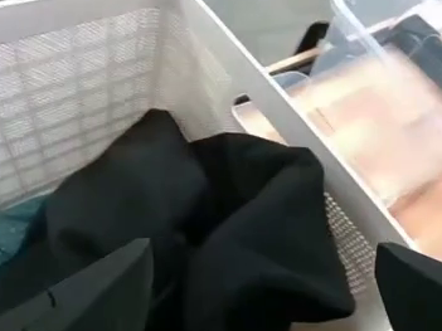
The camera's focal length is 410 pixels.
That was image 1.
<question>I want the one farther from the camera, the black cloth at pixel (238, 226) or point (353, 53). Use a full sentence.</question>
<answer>From the camera's viewpoint, the farther of the black cloth at pixel (238, 226) and point (353, 53) is point (353, 53).</answer>
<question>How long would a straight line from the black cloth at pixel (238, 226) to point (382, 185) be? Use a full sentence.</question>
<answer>The segment joining the black cloth at pixel (238, 226) and point (382, 185) has a length of 34.5 centimeters.</answer>
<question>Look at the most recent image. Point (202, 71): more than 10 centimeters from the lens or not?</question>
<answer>Yes.</answer>
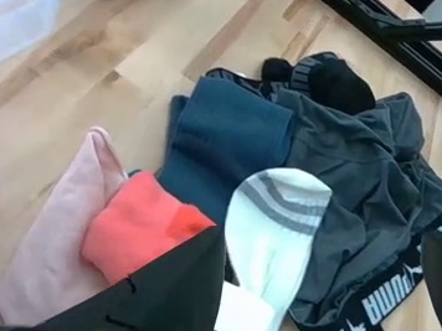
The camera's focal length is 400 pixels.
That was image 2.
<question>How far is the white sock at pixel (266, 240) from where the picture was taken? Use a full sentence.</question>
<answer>The distance between the lens and the white sock at pixel (266, 240) is 33.0 centimeters.</answer>
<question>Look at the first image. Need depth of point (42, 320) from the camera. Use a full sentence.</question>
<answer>Point (42, 320) sits 6.3 centimeters from the camera.</answer>
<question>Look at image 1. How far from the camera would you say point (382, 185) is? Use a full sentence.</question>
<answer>The picture puts point (382, 185) at a depth of 52.9 centimeters.</answer>
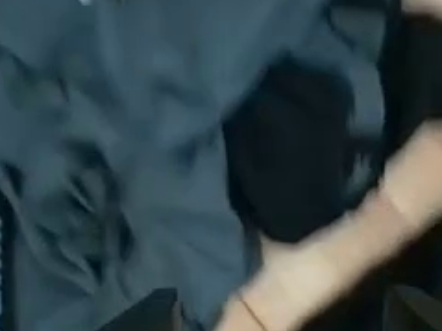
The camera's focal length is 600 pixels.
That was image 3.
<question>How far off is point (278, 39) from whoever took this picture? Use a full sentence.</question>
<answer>From the viewpoint of this photo, point (278, 39) is 22.8 centimeters away.</answer>
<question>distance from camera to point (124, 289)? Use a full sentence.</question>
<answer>Point (124, 289) sits 26.0 centimeters from the camera.</answer>
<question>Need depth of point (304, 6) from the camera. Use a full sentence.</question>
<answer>Point (304, 6) is at a depth of 22.9 centimeters.</answer>
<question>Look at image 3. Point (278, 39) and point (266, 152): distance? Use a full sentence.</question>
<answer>The 3D distance between point (278, 39) and point (266, 152) comes to 4.2 centimeters.</answer>
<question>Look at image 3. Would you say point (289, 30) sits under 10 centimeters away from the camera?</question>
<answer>No.</answer>
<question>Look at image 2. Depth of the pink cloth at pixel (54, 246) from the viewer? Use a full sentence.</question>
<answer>Looking through the camera, the pink cloth at pixel (54, 246) is about 28.2 centimeters away.</answer>
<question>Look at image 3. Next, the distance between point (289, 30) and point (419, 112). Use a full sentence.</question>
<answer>The vector from point (289, 30) to point (419, 112) has a length of 6.2 centimeters.</answer>
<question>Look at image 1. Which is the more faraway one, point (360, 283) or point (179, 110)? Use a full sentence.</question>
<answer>Of point (360, 283) and point (179, 110), the one with the larger depth is point (179, 110).</answer>
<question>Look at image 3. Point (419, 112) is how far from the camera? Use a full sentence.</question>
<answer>The estimated depth of point (419, 112) from the camera is 24.0 centimeters.</answer>
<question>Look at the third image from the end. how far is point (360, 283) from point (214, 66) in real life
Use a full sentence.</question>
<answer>The vector from point (214, 66) to point (360, 283) has a length of 19.3 centimeters.</answer>
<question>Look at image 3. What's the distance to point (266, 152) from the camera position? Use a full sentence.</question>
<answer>Point (266, 152) appears at a camera distance of 23.1 centimeters.</answer>
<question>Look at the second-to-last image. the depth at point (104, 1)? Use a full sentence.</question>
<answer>From where the picture was taken, point (104, 1) is about 43.2 centimeters away.</answer>
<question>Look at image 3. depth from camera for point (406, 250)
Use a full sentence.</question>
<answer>The range from the camera to point (406, 250) is 27.6 centimeters.</answer>
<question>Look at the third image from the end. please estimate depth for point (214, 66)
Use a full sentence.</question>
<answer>The depth of point (214, 66) is 32.2 centimeters.</answer>
